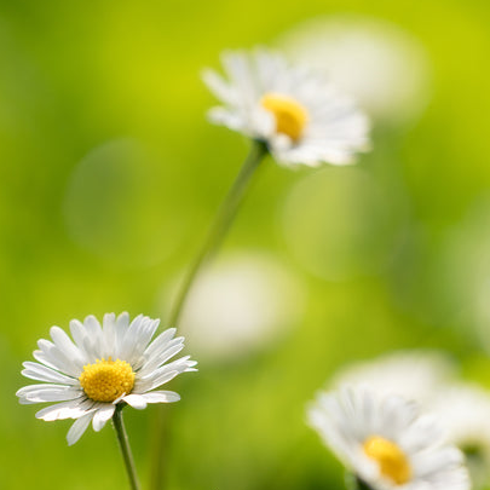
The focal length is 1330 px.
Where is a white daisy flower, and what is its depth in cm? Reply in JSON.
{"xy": [102, 369], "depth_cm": 16.8}
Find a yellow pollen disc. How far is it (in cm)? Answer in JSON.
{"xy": [107, 380], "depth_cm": 16.7}
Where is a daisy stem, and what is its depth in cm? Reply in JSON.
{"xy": [176, 315], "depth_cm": 19.8}
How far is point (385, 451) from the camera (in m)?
0.184
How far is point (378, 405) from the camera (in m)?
0.188
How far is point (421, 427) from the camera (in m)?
0.186
